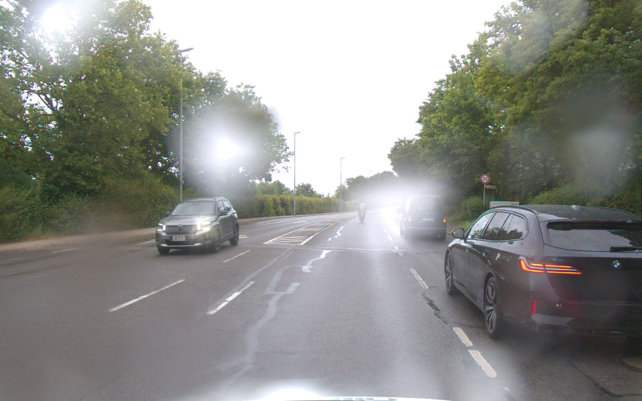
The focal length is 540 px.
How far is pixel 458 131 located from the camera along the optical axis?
35953 mm

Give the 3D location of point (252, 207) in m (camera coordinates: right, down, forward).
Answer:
(-7.25, 0.91, 53.19)

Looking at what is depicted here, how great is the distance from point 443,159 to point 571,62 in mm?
25076

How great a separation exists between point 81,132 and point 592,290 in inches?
995

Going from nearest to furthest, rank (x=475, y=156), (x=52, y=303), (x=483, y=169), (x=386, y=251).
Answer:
(x=52, y=303)
(x=386, y=251)
(x=475, y=156)
(x=483, y=169)

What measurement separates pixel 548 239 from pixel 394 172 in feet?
223

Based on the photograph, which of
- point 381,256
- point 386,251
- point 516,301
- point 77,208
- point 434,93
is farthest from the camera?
point 434,93

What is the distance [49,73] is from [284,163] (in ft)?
106

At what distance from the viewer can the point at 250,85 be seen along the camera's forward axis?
5728cm

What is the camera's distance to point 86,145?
2576 centimetres

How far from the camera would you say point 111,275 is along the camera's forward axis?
11.4 m

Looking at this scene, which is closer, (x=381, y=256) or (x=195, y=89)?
(x=381, y=256)

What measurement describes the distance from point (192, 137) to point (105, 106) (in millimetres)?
12182

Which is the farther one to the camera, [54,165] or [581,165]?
[581,165]

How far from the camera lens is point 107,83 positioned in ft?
78.4

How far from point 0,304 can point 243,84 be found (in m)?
50.7

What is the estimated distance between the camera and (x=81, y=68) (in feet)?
82.3

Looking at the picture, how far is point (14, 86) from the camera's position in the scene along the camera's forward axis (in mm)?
26043

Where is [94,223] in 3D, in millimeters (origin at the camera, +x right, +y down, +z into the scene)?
(-10817, 1140, 25161)

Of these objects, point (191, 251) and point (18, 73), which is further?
point (18, 73)

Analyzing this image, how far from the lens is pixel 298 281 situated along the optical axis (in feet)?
34.2

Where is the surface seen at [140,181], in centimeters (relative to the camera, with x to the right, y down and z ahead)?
(-1065, -86, 3090)

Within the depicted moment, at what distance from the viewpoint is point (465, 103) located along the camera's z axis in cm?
3622
